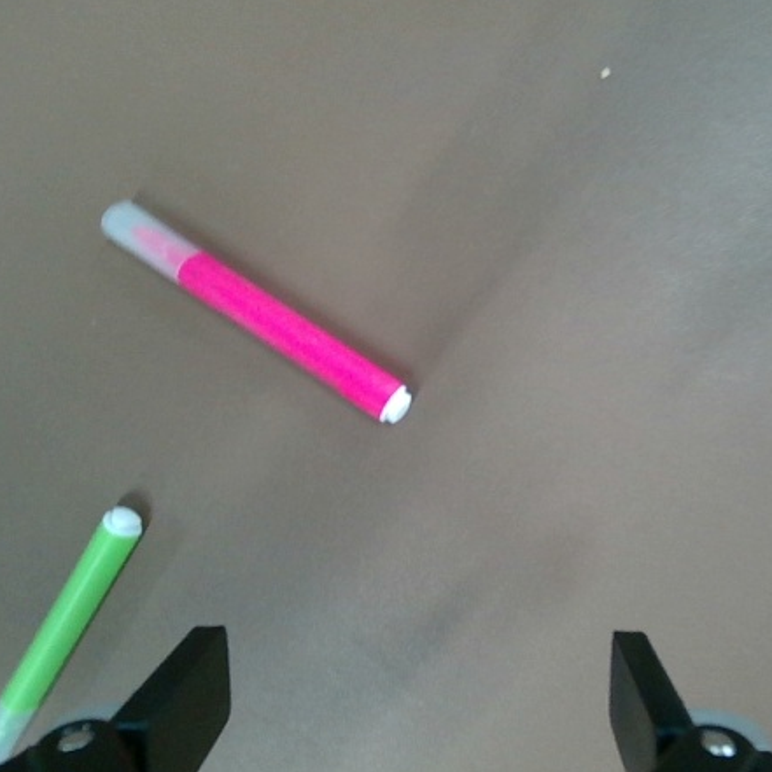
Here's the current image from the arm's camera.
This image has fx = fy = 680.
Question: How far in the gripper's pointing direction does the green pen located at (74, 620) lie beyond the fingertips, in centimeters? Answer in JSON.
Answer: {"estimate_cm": 10.9}

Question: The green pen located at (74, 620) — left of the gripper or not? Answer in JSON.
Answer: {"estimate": true}

